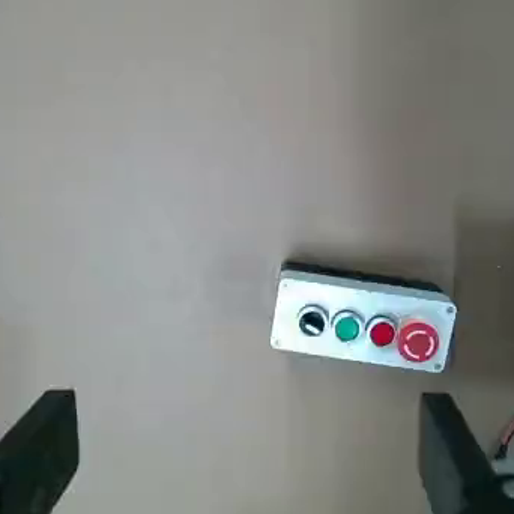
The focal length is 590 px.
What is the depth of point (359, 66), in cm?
57.9
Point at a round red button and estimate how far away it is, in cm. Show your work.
Position in the image: (420, 338)
Edge pixels: (399, 341), (438, 341)
Apparent size = 438 - 399 = 39 px
Actual size ≈ 3.6 cm
Distance = focal length * actual size / apparent size = 590 * 3.6 / 39 = 54.5 cm
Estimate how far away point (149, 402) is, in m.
0.645
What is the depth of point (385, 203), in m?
0.603
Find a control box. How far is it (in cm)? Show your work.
Position in the image: (332, 313)
Edge pixels: (276, 304), (453, 331)
Apparent size = sqrt((453 - 276)^2 + (331 - 304)^2) = 179 px
Actual size ≈ 17.1 cm
Distance = focal length * actual size / apparent size = 590 * 17.1 / 179 = 56.4 cm
